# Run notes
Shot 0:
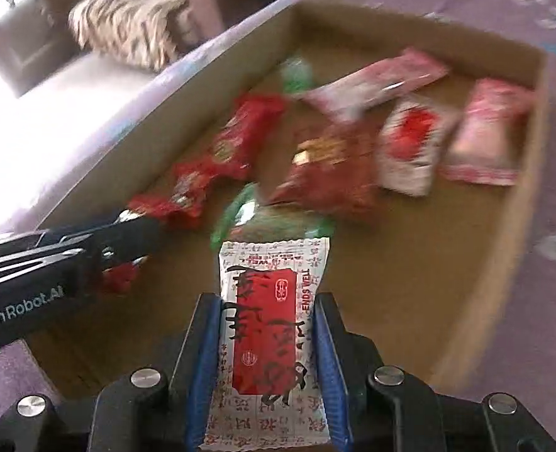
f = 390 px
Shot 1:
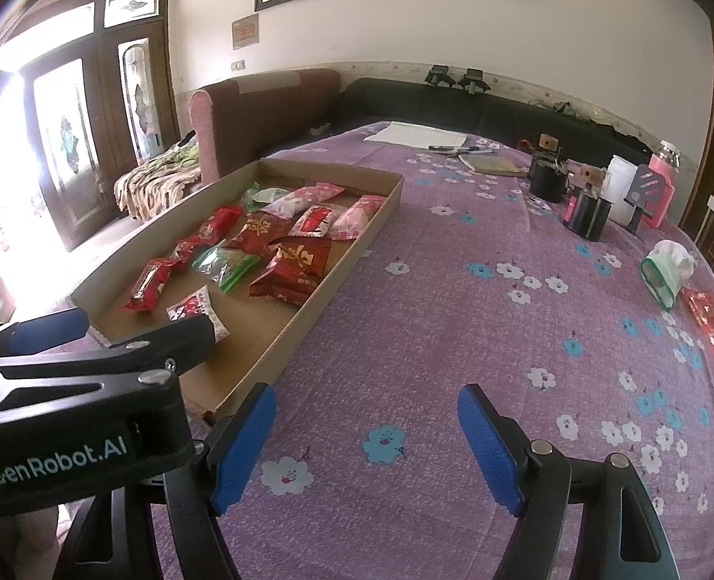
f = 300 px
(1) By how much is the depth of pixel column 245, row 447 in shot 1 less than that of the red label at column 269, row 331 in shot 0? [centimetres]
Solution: 4
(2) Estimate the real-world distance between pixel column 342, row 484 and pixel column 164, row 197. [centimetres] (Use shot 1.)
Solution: 197
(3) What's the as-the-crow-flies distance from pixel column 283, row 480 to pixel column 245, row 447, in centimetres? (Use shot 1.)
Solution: 7
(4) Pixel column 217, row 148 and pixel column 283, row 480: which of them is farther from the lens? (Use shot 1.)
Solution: pixel column 217, row 148
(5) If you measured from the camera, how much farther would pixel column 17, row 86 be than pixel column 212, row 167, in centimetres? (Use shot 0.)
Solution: 207
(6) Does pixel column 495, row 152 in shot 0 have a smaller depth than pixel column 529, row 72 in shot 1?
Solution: yes
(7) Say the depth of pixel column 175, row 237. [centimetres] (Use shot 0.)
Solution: 20
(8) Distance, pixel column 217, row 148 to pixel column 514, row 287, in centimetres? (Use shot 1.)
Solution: 137
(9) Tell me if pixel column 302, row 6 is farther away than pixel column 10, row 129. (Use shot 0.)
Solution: no
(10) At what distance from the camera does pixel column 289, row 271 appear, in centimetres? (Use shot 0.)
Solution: 13
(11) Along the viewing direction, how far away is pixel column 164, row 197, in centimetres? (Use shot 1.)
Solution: 154
